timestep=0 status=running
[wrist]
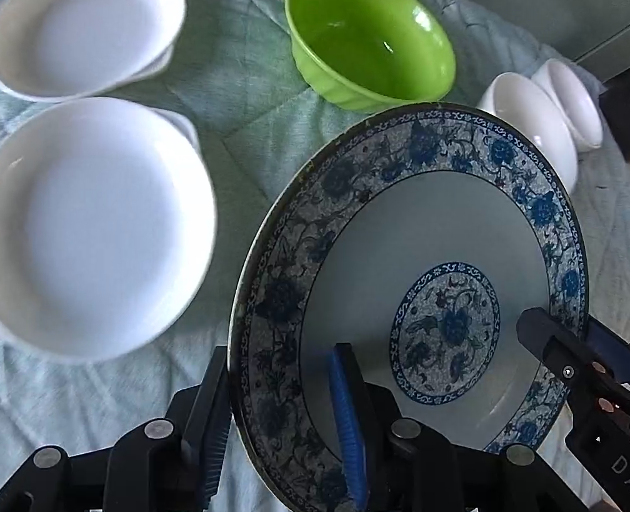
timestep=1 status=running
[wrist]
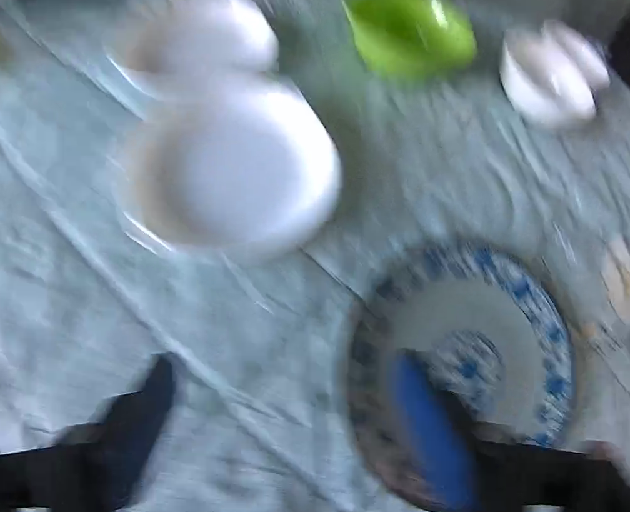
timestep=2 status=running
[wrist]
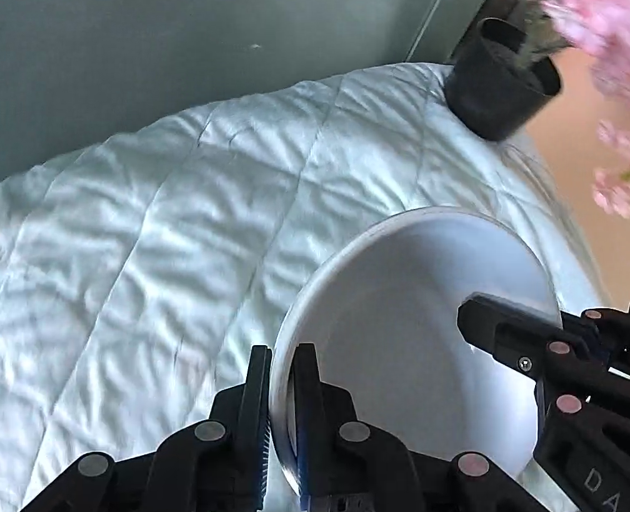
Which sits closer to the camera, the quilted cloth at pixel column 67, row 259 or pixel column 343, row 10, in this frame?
It looks like the quilted cloth at pixel column 67, row 259 is nearer.
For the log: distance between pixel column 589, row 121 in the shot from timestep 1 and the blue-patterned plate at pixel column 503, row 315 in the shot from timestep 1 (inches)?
Just about 12.1 inches.
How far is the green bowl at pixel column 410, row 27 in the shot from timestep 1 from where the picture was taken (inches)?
That's 13.4 inches.
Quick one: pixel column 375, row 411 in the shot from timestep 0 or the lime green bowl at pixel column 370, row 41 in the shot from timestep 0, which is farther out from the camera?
The lime green bowl at pixel column 370, row 41 in the shot from timestep 0 is more distant.
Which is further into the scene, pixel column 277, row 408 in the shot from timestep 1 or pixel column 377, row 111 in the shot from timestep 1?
Pixel column 377, row 111 in the shot from timestep 1 sits farther back.
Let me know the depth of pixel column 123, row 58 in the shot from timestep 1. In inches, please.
Roughly 11.5 inches.
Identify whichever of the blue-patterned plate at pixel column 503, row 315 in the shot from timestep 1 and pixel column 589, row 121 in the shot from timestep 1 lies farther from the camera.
Pixel column 589, row 121 in the shot from timestep 1, I'd say.
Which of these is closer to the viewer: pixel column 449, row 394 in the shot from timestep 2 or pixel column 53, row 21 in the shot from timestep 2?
Pixel column 449, row 394 in the shot from timestep 2 is closest.
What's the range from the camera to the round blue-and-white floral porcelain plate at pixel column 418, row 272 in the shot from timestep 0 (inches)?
The round blue-and-white floral porcelain plate at pixel column 418, row 272 in the shot from timestep 0 sits about 5.6 inches away.
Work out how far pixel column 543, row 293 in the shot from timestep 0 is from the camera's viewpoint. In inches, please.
It's about 6.5 inches away.
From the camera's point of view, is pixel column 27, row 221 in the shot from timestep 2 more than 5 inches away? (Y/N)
Y
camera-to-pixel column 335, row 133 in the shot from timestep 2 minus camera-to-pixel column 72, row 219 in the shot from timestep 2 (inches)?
That's about 3.2 inches.
